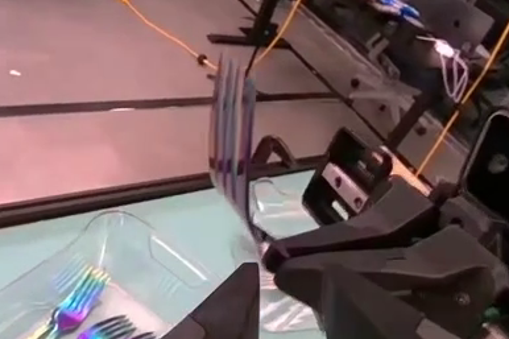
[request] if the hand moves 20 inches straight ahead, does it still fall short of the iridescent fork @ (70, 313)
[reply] no
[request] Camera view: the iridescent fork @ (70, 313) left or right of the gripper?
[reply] The iridescent fork @ (70, 313) is positioned to the gripper's left.
